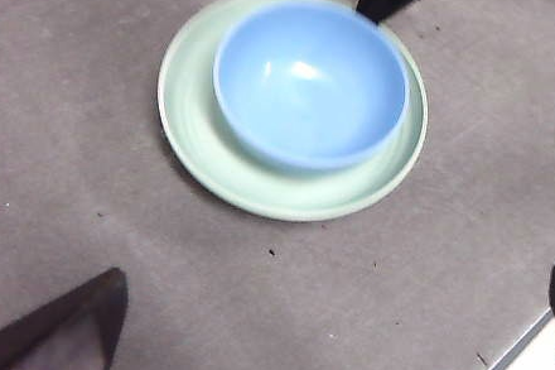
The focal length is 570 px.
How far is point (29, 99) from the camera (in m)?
0.458
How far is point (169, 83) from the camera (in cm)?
44.8
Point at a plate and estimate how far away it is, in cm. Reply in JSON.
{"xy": [199, 137], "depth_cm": 43.9}
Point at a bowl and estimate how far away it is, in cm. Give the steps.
Location: (307, 86)
Edge pixels: (215, 85), (408, 85)
Size in the image = 408 - 215 = 193 px
True size ≈ 14.7 cm
Distance = focal length × true size / size in the image = 570 × 14.7 / 193 = 43.4 cm
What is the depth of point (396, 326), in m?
0.384
